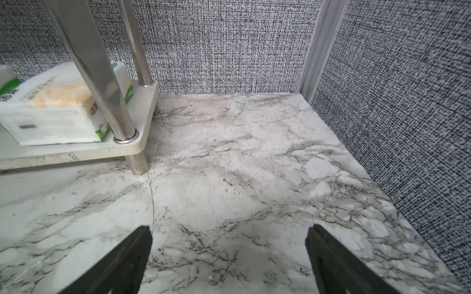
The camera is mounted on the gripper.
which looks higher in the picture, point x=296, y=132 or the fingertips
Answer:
Point x=296, y=132.
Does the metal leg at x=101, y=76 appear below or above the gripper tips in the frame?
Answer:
Above.
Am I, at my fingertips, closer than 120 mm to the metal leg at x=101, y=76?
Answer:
Nope.
